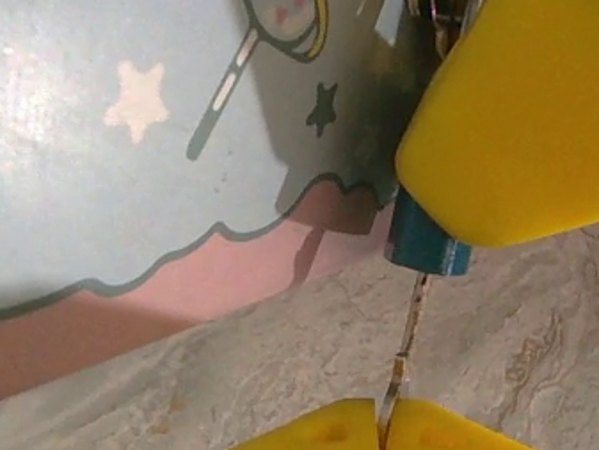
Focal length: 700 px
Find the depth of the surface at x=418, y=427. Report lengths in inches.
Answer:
3.2 inches
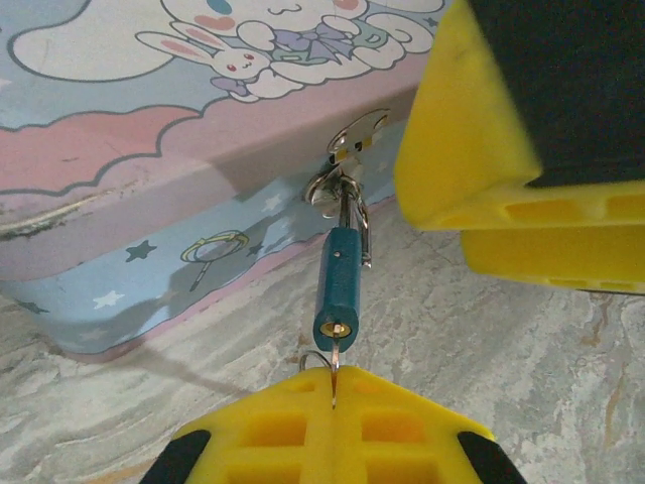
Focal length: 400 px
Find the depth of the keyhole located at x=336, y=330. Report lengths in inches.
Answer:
3.7 inches
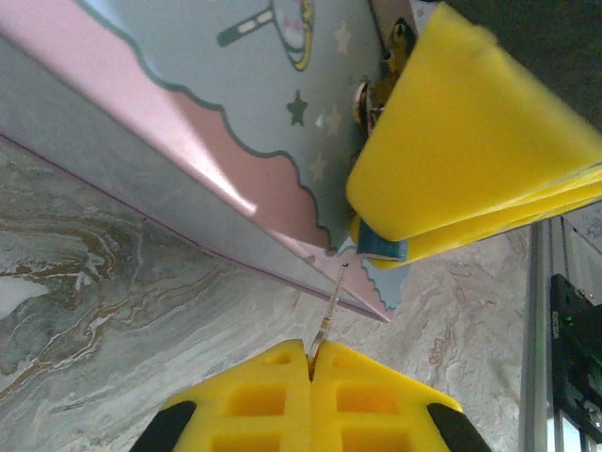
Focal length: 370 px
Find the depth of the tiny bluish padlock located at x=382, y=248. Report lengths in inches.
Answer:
3.1 inches
